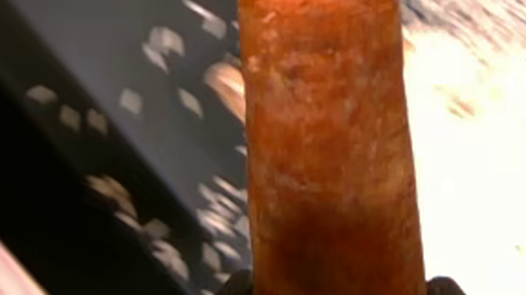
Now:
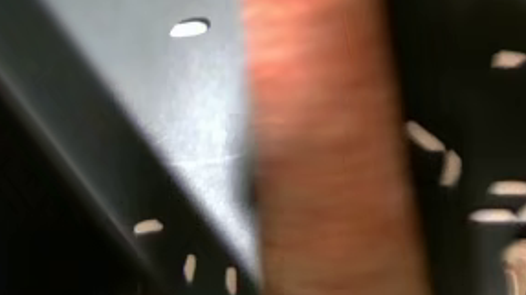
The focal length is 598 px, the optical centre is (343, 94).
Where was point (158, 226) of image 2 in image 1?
[48, 91]
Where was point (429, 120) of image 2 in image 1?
out of view
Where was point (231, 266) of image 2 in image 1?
[97, 109]
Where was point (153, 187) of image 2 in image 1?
[44, 65]
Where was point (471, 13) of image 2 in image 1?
out of view
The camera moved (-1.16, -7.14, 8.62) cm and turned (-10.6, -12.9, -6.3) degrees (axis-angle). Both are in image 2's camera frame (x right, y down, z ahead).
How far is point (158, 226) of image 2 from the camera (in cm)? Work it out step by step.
Match in image 1: (48, 91)
Lens distortion: small
With the camera's turn undone = (48, 91) rotated by (10.6, 12.9, 6.3) degrees = (204, -40)
Disparity in y = -40 - 226 = -266 px
Pixels from centre = -40 - 94 = -134 px
Depth = (focal length · move down - pixels from centre · move ahead) / disparity = (598 · (-7.14) - (-134) · 8.62) / (-266) = (-4269.72 - (-1155.08)) / (-266) = -3114.64 / (-266) = 11.7 cm
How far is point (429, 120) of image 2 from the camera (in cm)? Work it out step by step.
Match in image 1: out of view, so can't triangulate
Estimated depth ≈ 9.7 cm
